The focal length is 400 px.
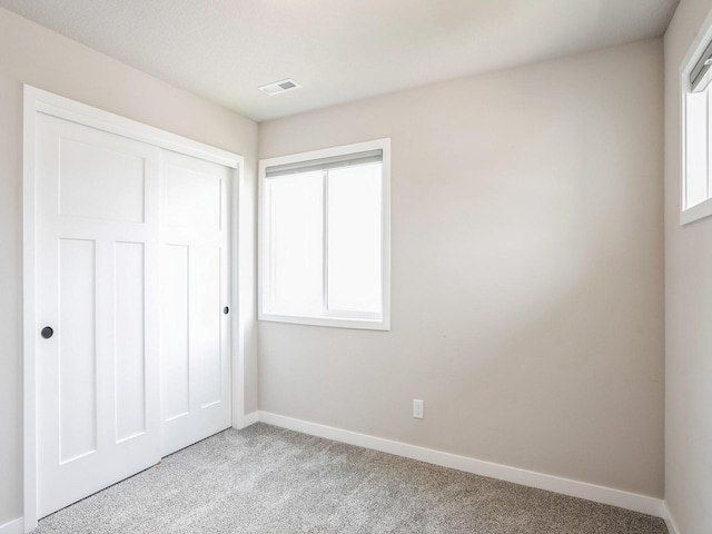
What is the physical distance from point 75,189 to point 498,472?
3044mm

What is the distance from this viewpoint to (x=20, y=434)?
6.57 feet

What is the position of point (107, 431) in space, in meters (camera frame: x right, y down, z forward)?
(-1.51, 1.00, 2.42)

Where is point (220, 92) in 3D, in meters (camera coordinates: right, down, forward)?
(-0.97, -1.26, 2.88)

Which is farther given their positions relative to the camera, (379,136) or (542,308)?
(379,136)

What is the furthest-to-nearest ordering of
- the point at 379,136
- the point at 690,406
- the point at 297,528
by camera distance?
the point at 379,136
the point at 297,528
the point at 690,406

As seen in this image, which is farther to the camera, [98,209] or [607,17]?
[98,209]

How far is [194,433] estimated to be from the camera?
2998 mm

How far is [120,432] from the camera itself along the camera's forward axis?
249 centimetres

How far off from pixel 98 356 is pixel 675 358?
123 inches

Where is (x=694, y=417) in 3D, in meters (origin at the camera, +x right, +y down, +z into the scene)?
(1.41, 0.63, 1.66)

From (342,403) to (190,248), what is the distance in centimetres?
164

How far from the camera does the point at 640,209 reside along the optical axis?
2.17m

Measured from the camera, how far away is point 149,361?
265 cm

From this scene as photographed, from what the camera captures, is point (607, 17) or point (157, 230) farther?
point (157, 230)

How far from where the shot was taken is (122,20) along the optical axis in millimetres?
2027

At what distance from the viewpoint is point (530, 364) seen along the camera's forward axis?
7.98ft

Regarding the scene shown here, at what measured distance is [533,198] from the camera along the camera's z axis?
242 centimetres

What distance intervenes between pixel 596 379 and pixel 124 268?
291 centimetres

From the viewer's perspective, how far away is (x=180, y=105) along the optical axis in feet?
9.28

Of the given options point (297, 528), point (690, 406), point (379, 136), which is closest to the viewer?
point (690, 406)

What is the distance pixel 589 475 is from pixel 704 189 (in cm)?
164

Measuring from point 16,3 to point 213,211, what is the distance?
61.9 inches
